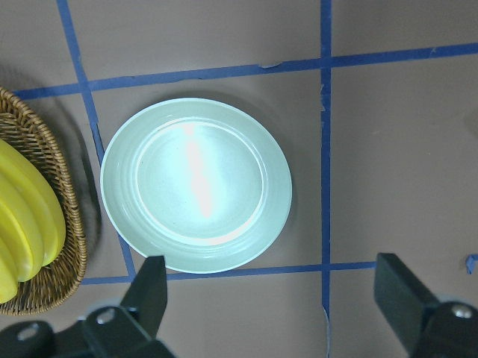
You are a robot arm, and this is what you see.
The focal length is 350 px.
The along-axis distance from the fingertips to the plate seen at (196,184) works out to 0.218 m.
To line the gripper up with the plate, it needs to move 0.068 m to the left.
